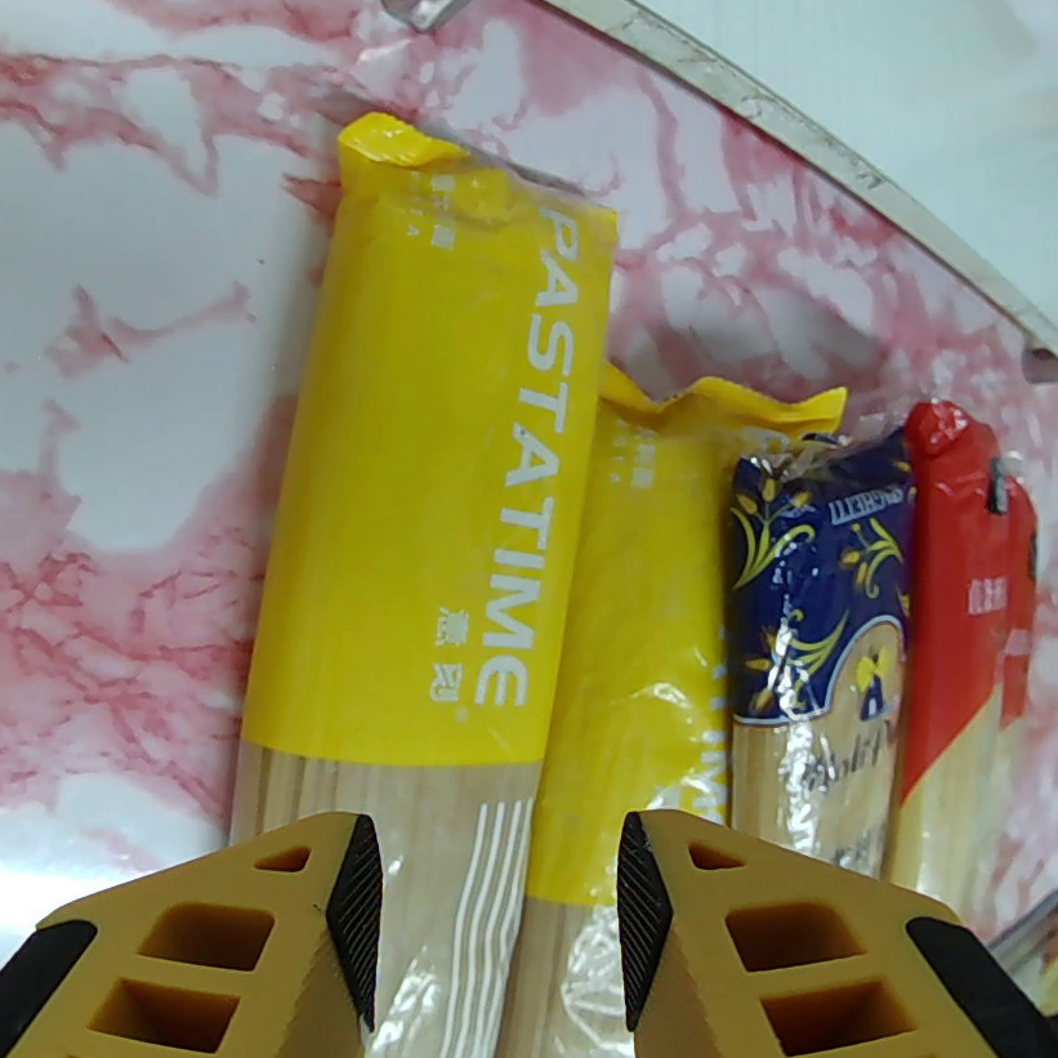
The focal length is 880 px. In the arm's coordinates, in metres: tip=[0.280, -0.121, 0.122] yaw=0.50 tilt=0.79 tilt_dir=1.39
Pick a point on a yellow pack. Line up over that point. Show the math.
Yellow pack: at (436, 471)
Going straight down, the gripper lands at: (176, 662)
Gap right in the image ≈ 0.054 m
Gap up in the image ≈ 0.046 m
Image right, in the arm's axes = (cos(yaw), sin(yaw)) = (cos(0.50), sin(0.50)) = (0.878, 0.479)
Image up, in the arm's axes = (-sin(yaw), cos(yaw)) = (-0.479, 0.878)
Move = gap right * image right + gap up * image up = 0.054 * (0.878, 0.479) + 0.046 * (-0.479, 0.878) = (0.025, 0.066) m
Goal = tip + move = (0.280, -0.121) + (0.025, 0.066) = (0.305, -0.055) m
Length of the move = sqrt(0.025^2 + 0.066^2) = 0.071 m
Lined up to begin with (within 0.02 m)? 0.071 >= 0.02, so no
